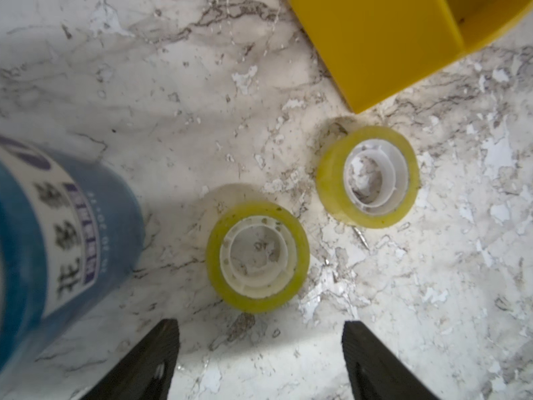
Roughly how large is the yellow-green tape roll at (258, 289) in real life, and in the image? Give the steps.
Real size ~ 4.8 cm
Edge pixels: (252, 202), (264, 311)
Size in the image = sqrt((264 - 252)**2 + (311 - 202)**2) = 110 px
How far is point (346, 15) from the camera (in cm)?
9.3
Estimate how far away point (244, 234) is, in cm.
12.0
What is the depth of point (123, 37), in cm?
10.7
